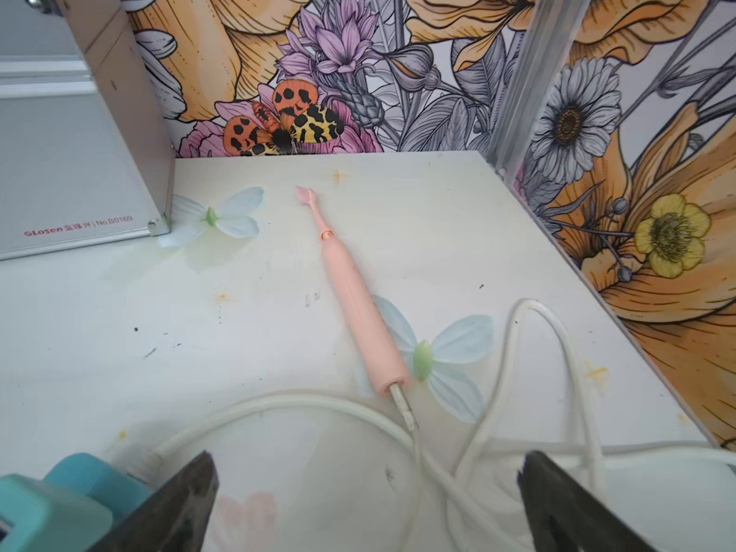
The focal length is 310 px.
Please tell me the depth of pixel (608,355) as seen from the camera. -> 23.3 cm.
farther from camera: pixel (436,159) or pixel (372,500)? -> Pixel (436,159).
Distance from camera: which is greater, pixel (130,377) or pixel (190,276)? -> Pixel (190,276).
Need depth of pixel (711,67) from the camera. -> 24.0 cm.
